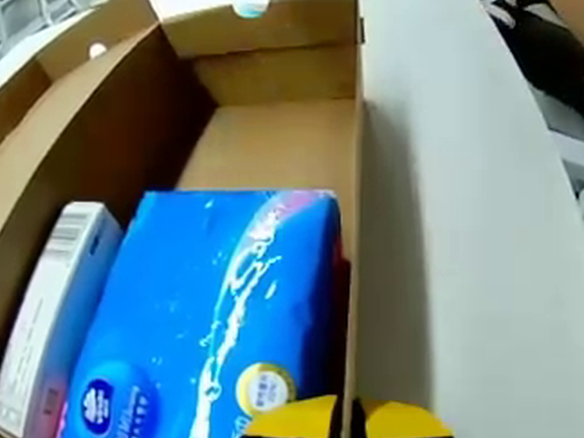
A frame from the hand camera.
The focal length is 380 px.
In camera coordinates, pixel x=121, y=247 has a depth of 16.7 centimetres.
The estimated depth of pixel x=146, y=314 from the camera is 14.0 centimetres.
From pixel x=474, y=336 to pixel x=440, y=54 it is 28.9 centimetres.
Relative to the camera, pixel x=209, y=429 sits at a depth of 10.8 centimetres.
